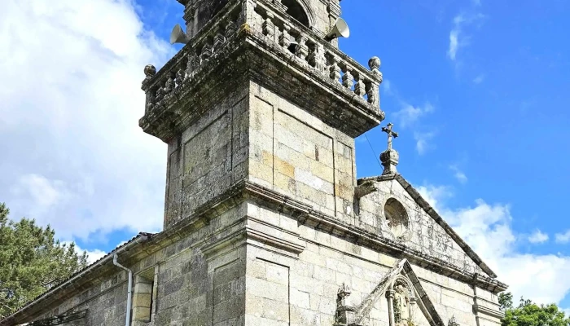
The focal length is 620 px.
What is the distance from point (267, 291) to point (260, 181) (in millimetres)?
1797

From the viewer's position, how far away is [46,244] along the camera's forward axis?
30734mm

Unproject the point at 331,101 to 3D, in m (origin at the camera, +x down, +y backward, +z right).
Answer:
(-1.16, -11.69, 0.88)

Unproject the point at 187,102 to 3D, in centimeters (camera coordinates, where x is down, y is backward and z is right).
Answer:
(-113, -1161, -182)

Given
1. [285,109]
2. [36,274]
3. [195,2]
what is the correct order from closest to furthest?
1. [285,109]
2. [195,2]
3. [36,274]

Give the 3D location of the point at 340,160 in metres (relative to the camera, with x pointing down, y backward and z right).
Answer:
(-0.05, -11.70, 1.05)

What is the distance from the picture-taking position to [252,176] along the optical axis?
9820 mm

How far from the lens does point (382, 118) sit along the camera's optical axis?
1257cm

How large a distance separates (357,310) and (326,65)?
4.67 m

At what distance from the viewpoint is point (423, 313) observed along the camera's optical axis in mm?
11656

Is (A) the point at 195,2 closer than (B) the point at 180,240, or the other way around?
(B) the point at 180,240

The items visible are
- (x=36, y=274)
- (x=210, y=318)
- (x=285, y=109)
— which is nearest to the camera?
(x=210, y=318)

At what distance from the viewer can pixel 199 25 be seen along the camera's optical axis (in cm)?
1344

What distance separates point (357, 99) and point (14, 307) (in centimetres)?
2074

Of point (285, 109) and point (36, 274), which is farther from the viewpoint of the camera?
point (36, 274)

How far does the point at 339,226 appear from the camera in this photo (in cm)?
1055

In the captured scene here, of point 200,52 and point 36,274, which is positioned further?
point 36,274

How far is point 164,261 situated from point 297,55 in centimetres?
439

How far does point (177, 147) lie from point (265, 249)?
3.70m

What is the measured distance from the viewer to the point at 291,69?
1081cm

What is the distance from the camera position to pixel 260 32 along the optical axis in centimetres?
1072

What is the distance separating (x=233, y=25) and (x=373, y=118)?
134 inches

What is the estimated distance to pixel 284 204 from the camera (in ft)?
31.7
